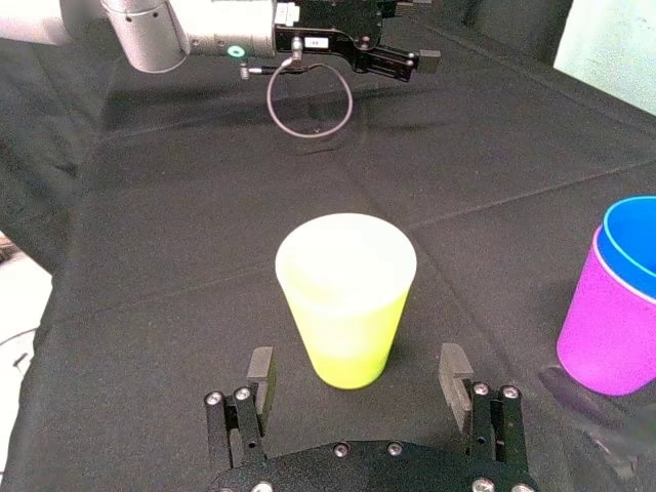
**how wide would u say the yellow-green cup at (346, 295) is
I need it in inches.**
2 in

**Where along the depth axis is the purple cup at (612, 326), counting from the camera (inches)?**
7 in

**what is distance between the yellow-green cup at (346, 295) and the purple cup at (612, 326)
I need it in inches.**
5 in

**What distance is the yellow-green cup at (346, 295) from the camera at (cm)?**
21 cm

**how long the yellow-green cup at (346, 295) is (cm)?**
8 cm

